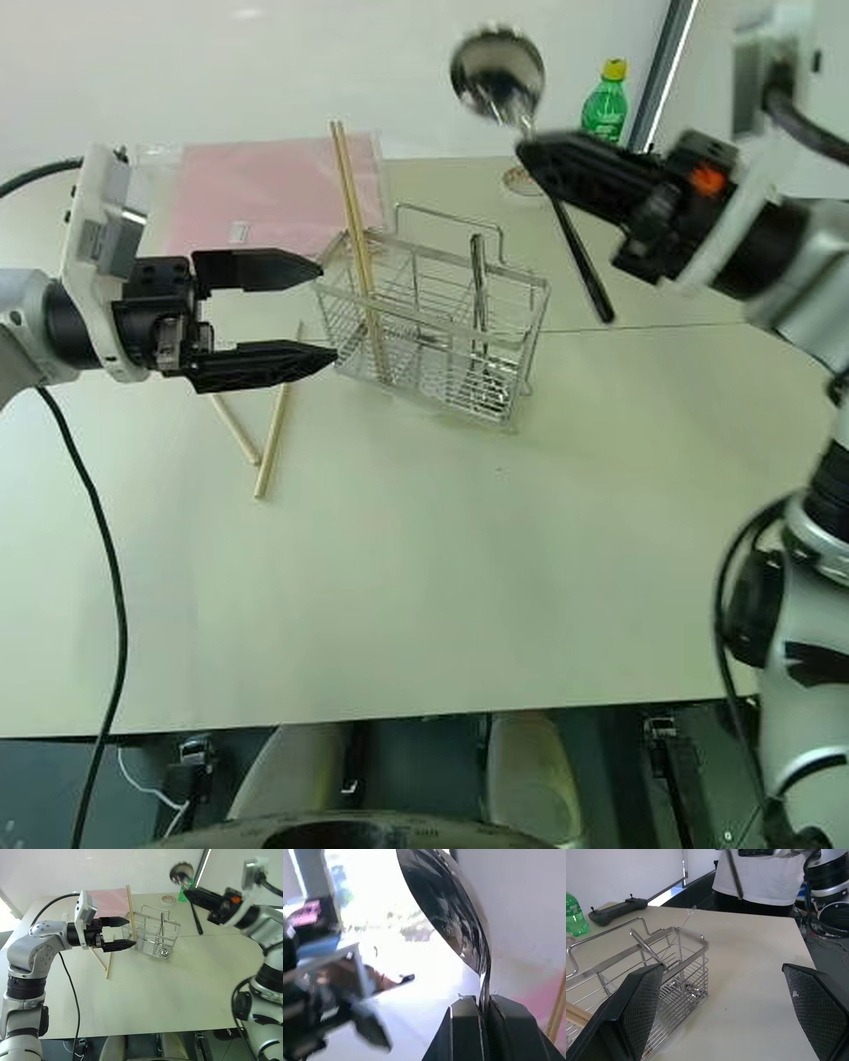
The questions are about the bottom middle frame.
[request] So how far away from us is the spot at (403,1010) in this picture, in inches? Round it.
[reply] 30 in.
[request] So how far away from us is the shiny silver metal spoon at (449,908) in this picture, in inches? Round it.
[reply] 4 in.
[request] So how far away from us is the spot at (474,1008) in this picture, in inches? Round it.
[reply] 3 in.
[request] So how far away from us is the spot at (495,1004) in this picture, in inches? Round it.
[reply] 3 in.
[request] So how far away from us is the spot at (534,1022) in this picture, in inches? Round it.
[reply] 3 in.
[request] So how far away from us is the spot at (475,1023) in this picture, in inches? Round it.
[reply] 3 in.
